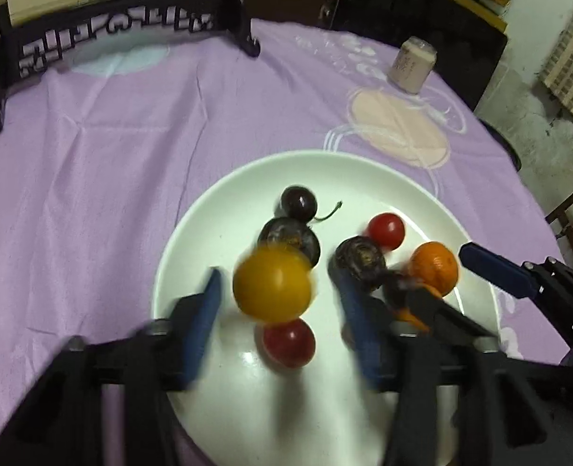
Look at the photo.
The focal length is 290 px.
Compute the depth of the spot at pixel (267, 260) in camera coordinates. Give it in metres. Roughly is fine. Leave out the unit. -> 0.10
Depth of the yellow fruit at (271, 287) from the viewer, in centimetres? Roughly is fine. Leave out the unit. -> 10
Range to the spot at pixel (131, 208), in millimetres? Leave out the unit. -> 197
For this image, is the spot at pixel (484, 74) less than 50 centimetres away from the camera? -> No.
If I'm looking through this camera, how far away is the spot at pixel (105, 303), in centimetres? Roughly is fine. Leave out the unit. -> 16
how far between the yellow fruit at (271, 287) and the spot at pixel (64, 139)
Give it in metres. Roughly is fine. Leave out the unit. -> 0.25
